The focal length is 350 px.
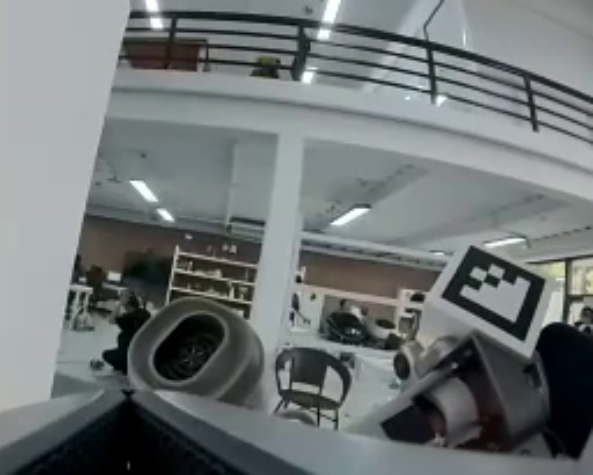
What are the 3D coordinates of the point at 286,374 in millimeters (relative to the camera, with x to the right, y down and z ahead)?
(-33, 998, 2600)

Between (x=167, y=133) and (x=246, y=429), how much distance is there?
3.24 meters

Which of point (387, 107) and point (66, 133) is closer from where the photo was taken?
point (66, 133)

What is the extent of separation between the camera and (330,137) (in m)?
3.00

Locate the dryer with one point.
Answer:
(195,351)

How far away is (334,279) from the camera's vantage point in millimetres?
6286

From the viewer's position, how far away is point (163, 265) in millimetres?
5422

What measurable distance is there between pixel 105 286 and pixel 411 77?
5153 mm

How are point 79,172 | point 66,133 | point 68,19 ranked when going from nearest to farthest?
1. point 68,19
2. point 66,133
3. point 79,172

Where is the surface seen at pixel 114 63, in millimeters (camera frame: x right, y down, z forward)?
(-574, -610, 999)

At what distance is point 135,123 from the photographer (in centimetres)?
275.6

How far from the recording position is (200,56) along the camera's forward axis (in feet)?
10.09

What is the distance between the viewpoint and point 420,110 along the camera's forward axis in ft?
10.59

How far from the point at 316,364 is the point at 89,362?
2648mm

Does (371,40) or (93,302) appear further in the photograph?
(93,302)

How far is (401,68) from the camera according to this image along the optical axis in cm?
372.5

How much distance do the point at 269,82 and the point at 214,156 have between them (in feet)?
3.57

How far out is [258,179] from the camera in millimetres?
4120
